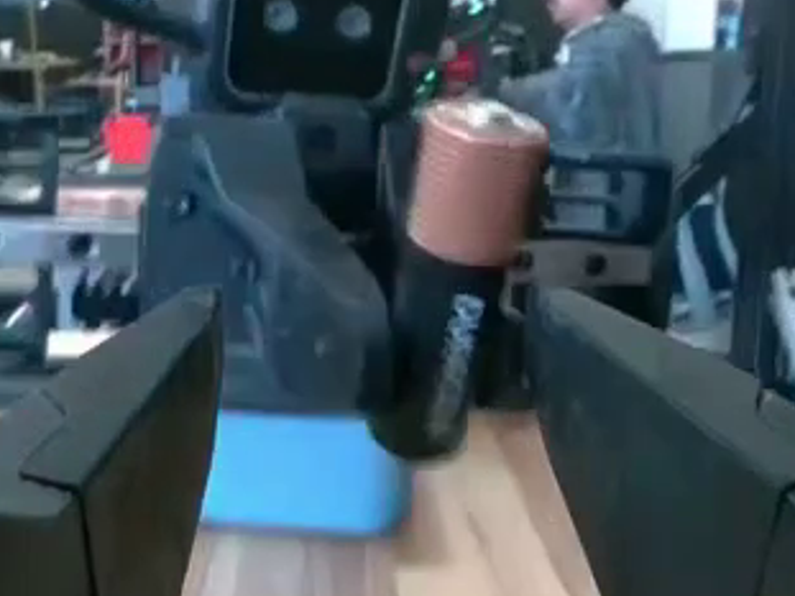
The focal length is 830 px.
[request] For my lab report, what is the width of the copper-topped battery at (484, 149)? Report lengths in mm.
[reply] 17 mm.
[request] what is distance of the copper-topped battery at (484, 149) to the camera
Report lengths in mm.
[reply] 116 mm.
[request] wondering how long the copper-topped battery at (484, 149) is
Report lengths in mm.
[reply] 24 mm.
